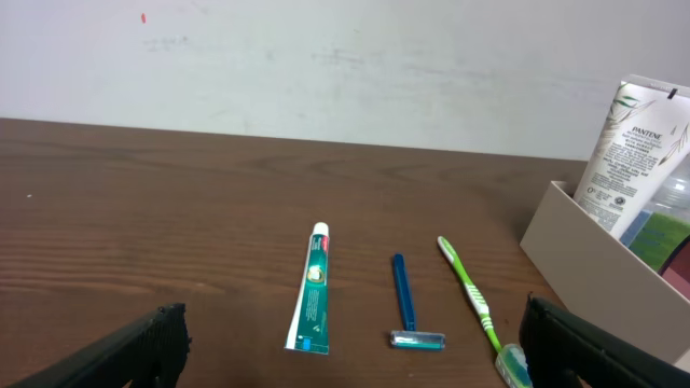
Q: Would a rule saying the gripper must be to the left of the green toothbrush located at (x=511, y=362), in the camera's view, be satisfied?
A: Yes
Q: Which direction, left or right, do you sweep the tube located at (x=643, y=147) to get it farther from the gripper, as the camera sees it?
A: Right
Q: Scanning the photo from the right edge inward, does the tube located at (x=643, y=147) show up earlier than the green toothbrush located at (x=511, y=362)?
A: Yes
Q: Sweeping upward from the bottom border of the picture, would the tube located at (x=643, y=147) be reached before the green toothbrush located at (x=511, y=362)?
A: No
